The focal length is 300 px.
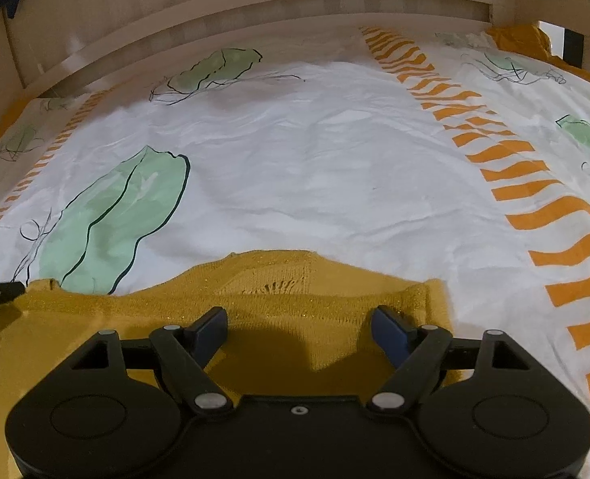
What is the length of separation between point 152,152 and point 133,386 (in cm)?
39.0

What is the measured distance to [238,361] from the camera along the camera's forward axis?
5.44 inches

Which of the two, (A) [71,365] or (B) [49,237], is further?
(B) [49,237]

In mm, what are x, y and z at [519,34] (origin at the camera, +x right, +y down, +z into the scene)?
(660, -614, 543)

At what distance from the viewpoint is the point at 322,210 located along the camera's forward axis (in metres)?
0.22

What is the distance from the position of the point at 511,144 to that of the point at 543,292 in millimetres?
189

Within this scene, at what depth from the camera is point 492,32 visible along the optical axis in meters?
0.60

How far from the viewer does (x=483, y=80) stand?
0.38m

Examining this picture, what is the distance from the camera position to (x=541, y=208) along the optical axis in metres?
0.17

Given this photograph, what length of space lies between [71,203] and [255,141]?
0.28 meters

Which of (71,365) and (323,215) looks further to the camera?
(323,215)

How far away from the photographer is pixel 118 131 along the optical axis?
50.2 centimetres

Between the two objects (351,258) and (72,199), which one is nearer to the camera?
(351,258)

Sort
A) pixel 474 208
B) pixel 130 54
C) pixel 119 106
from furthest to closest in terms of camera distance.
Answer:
pixel 130 54
pixel 119 106
pixel 474 208

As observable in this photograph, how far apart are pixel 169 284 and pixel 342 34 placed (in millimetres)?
777

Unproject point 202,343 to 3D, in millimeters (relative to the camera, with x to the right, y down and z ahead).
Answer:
(-35, 39, 105)

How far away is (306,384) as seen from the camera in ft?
0.42

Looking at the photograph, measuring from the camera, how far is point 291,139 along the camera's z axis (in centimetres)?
30.8

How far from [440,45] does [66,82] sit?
1255 millimetres

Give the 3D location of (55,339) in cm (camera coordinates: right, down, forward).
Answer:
(-18.8, 7.7, 17.0)

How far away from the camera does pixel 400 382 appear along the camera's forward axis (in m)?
0.06

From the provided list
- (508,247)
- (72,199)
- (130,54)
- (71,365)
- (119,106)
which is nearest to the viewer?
(71,365)

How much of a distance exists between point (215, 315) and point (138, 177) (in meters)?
0.28
